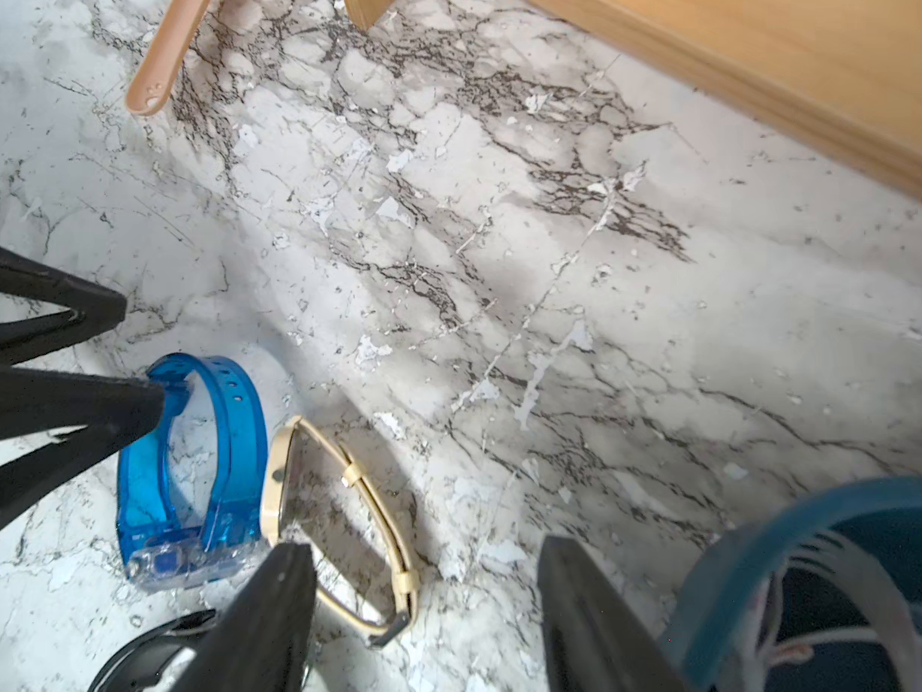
Would the beige watch located at (273, 493) be on the right or left hand side of a person looking over the camera's shoulder?
left
Swinging the camera right or left: which one points it more at the beige watch located at (273, 493)?
left
